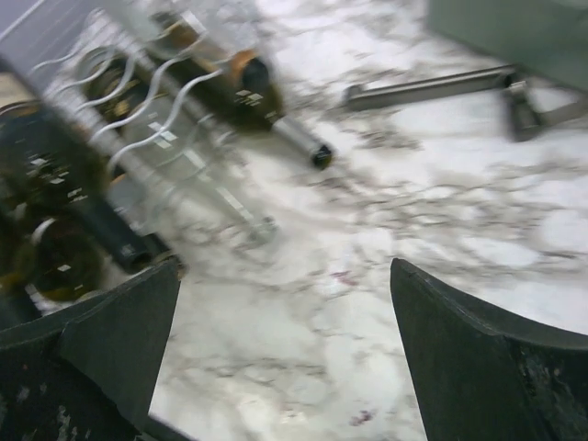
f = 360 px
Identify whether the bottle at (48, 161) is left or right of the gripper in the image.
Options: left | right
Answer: left
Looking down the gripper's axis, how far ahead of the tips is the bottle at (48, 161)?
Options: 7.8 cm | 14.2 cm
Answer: 14.2 cm
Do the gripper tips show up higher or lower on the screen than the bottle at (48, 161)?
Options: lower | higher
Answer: lower
